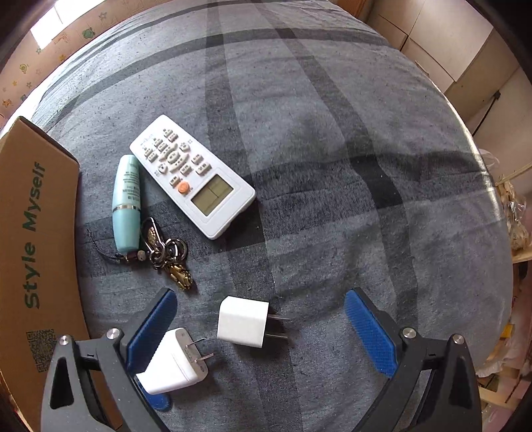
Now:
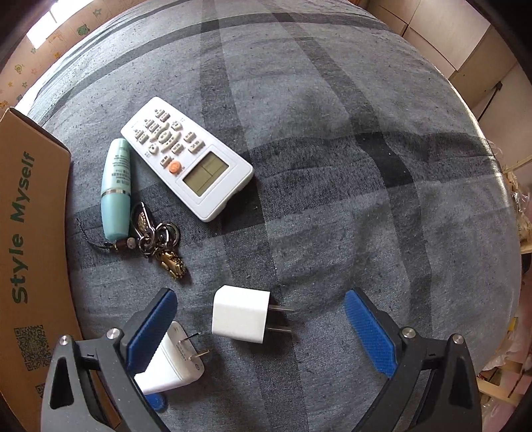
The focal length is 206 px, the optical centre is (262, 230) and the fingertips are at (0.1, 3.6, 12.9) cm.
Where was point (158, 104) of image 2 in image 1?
[165, 123]
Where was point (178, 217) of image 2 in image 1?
[185, 234]
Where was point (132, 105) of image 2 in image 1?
[139, 121]
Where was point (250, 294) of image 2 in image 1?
[251, 304]
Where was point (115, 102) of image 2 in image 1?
[123, 115]
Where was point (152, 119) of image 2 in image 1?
[161, 138]
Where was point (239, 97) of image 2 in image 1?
[242, 119]
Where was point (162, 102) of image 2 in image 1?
[169, 122]
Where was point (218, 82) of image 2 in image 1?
[223, 102]
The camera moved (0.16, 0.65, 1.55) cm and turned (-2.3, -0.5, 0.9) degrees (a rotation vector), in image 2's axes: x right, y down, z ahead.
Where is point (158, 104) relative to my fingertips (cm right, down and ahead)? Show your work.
Match in image 1: (165, 123)
Lens distortion: too large to triangulate
Estimated depth ≈ 13.7 cm
Right of the camera ≈ -9.1 cm
Down from the camera ≈ -11.0 cm
Offset = (right, down, depth) - fingertips = (-9.1, -11.0, 13.7) - (0.1, 3.6, 12.9) = (-9.2, -14.6, 0.8) cm
Would the fingertips close on that exact spot? no
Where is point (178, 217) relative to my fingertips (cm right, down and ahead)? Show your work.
Match in image 1: (185, 234)
Lens distortion: small
With the camera's turn undone = (185, 234) rotated by (2.3, 0.5, -0.9) degrees = (187, 227)
Disparity in y = 227 - 217 = 10 px
Pixels from centre = 227 - 230 = -3 px
Depth = (focal length · move down - pixels from centre · move ahead) / disparity = (206 · 0.65 - (-3) · 1.55) / 10 = (133.9 - (-4.65)) / 10 = 138.55 / 10 = 13.9 cm
Right of the camera ≈ -6.1 cm
Down from the camera ≈ -0.9 cm
Offset = (right, down, depth) - fingertips = (-6.1, -0.9, 13.9) - (0.1, 3.6, 12.9) = (-6.2, -4.5, 1.0) cm
Would the fingertips close on that exact spot? no
